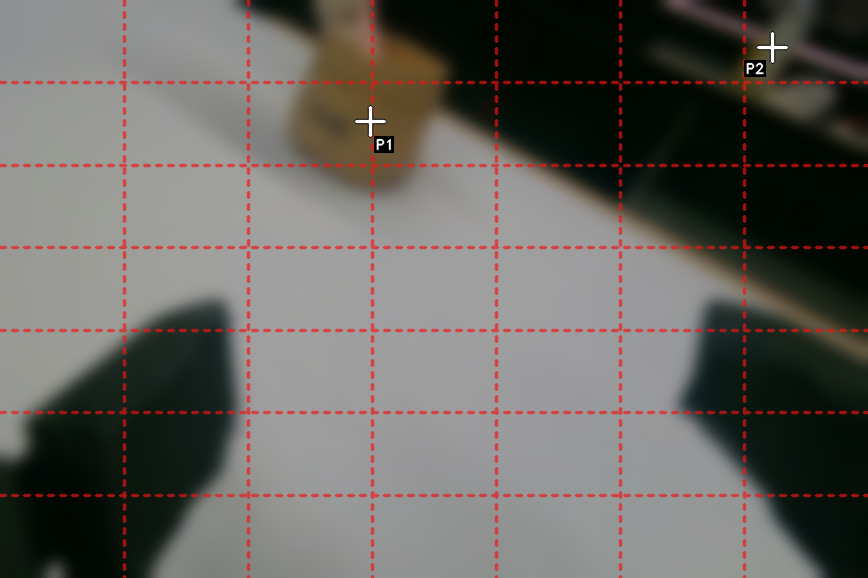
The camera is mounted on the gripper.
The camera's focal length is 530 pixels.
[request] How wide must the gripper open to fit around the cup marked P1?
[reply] 8 cm
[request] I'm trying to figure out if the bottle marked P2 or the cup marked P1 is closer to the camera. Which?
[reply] the cup
